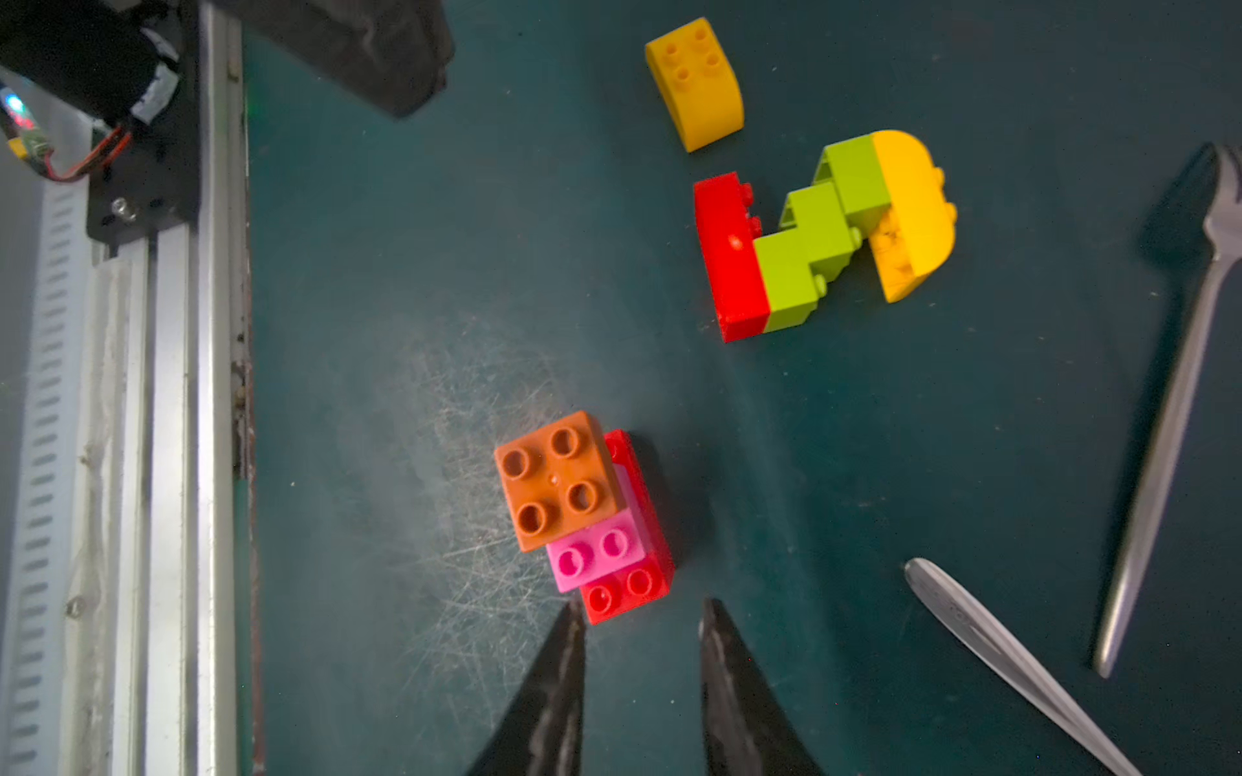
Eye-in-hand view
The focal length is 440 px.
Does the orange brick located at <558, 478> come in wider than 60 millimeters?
nope

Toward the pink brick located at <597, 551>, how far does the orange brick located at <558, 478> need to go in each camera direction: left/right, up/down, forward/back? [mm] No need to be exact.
right 11 millimeters, down 25 millimeters, forward 11 millimeters

